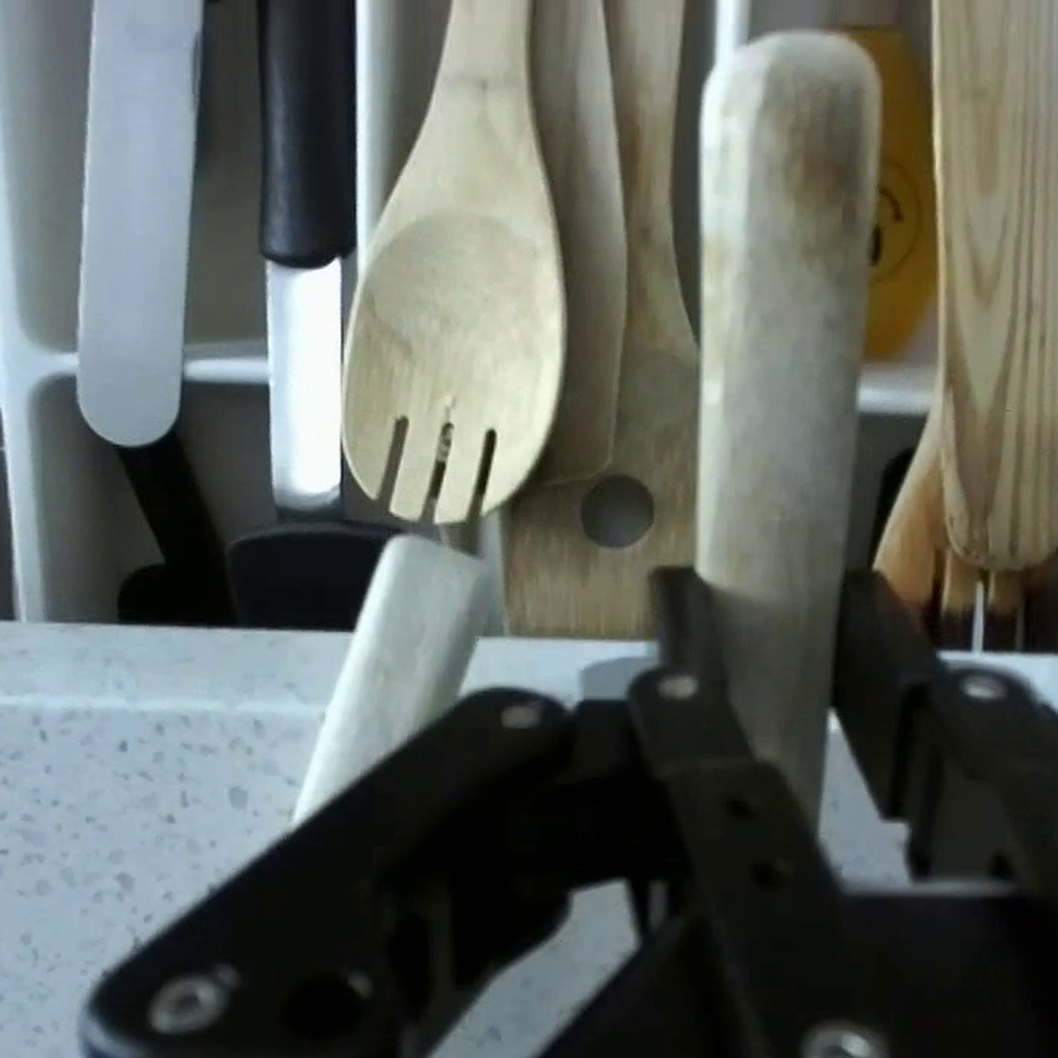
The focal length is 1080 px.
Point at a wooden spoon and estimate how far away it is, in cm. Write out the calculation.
Location: (789, 294)
Opposite edges: (698, 423), (856, 434)
Apparent span = sqrt((856 - 698)^2 + (434 - 423)^2) = 158 px
Physical span ≈ 2.3 cm
Depth = focal length * physical span / apparent span = 1080 * 2.3 / 158 = 15.7 cm
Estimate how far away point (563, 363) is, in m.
0.26
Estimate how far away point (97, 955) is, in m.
0.21
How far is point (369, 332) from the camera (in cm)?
27.7
